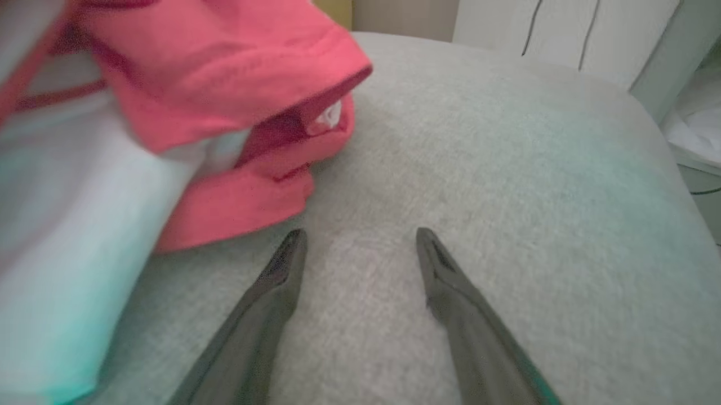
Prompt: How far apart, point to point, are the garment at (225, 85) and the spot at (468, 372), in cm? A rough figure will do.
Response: 9 centimetres.

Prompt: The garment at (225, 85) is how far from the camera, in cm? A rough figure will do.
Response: 7 centimetres.

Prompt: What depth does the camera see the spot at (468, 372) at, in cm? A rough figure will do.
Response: 6 centimetres.

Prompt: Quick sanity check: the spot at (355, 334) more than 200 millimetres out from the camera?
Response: No.

